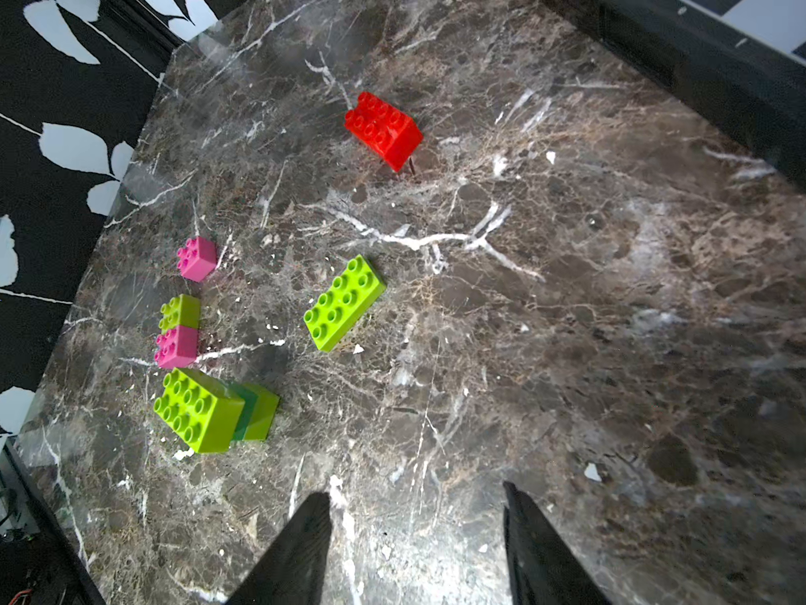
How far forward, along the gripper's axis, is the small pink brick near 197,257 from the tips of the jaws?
around 10.6 inches
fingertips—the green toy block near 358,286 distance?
around 6.2 inches
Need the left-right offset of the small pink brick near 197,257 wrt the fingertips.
left by 8.8 inches
